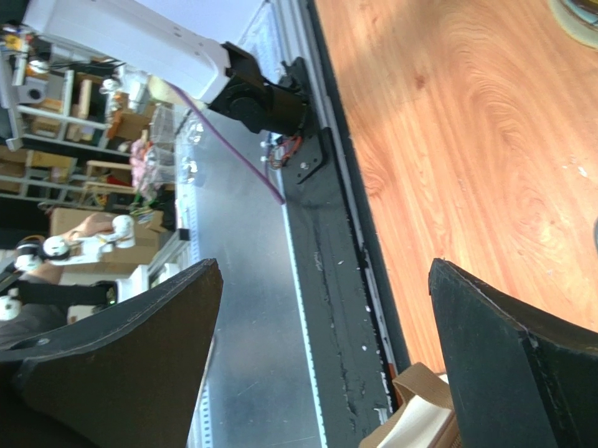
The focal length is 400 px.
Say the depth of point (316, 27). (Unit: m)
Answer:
Depth: 0.610 m.
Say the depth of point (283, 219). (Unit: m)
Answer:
Depth: 0.620 m.
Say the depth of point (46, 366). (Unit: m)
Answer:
Depth: 0.061 m.
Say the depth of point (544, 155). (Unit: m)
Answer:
Depth: 0.308 m.
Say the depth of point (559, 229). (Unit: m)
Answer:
Depth: 0.294 m.
